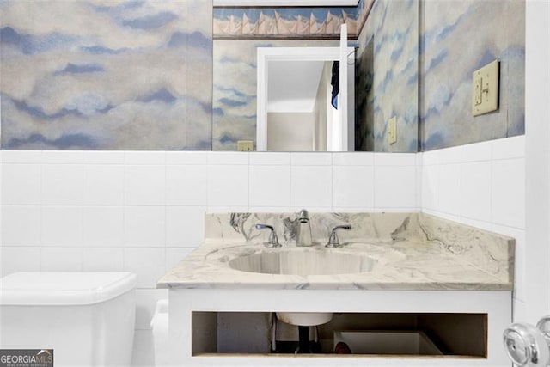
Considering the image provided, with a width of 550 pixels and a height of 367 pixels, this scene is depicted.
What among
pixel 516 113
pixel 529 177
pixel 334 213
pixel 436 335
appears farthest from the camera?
pixel 334 213

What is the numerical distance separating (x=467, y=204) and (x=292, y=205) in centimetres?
62

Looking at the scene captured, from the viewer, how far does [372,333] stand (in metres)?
1.20

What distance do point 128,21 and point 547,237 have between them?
156 cm

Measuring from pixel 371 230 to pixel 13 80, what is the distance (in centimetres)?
150

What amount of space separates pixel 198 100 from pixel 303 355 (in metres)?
1.05

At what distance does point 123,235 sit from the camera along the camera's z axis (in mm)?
1535

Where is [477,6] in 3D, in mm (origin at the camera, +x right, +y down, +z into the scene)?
(543, -475, 1078)

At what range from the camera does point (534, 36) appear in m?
0.59

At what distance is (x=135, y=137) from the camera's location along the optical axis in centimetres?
158

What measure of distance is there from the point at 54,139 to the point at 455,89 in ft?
4.76

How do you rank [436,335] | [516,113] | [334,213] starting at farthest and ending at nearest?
1. [334,213]
2. [436,335]
3. [516,113]

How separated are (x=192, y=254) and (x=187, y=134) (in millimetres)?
558

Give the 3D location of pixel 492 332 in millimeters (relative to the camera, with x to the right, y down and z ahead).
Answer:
(487, 332, 897)

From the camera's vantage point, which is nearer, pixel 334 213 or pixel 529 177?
pixel 529 177

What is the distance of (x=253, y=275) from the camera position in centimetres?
97

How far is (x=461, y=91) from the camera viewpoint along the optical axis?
3.82ft

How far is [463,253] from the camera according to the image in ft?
3.64

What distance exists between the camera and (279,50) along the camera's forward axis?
154cm

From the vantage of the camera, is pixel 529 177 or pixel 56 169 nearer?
pixel 529 177

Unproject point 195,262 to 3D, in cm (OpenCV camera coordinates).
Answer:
(-22, 22, 111)

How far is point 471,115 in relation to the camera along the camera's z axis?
1107mm
